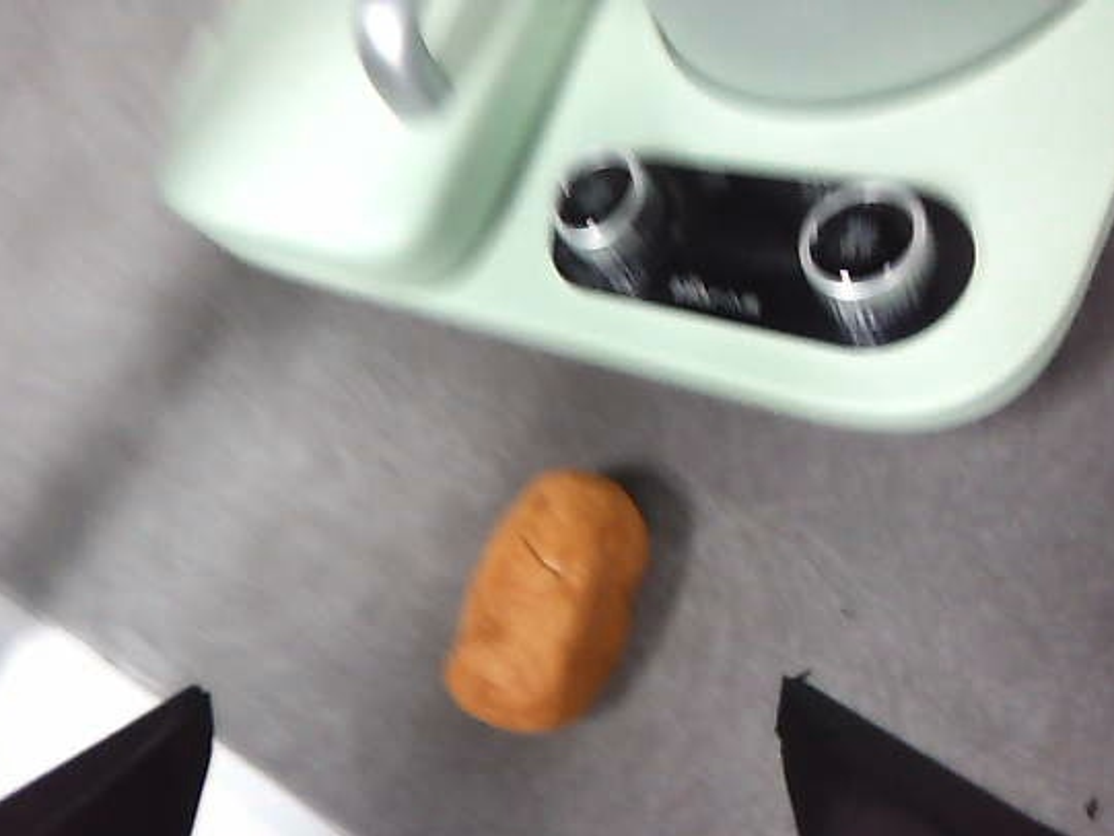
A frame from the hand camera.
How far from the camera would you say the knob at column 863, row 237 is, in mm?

254 millimeters.

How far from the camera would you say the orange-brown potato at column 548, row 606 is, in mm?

302 millimeters.

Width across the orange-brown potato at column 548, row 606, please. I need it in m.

0.056 meters.

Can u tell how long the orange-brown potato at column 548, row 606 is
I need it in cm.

9.0 centimeters.

